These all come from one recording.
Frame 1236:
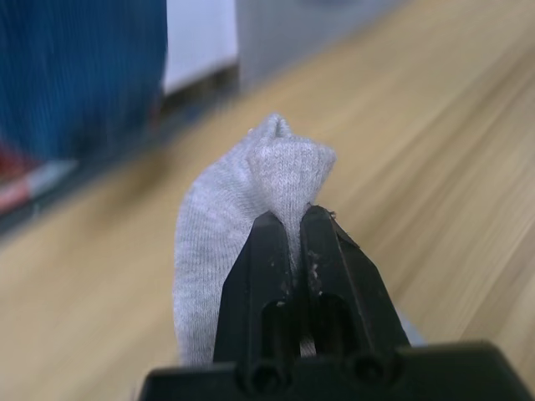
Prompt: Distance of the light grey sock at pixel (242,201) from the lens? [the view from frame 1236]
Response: 10.6 cm

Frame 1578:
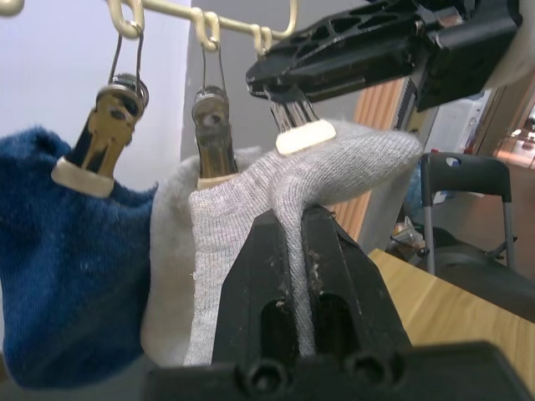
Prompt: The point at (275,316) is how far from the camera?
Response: 6.4 cm

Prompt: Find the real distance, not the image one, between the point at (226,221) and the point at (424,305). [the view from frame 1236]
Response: 11.1 cm

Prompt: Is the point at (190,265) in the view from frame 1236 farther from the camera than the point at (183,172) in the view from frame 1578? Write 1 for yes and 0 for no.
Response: 0

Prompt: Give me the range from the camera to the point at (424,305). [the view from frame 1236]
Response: 15.6 cm

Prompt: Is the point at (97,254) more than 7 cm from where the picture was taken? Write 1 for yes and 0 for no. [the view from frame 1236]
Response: 1

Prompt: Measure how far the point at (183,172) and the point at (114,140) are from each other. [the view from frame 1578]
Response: 3.1 cm

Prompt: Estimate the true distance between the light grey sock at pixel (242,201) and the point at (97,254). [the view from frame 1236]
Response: 9.2 cm

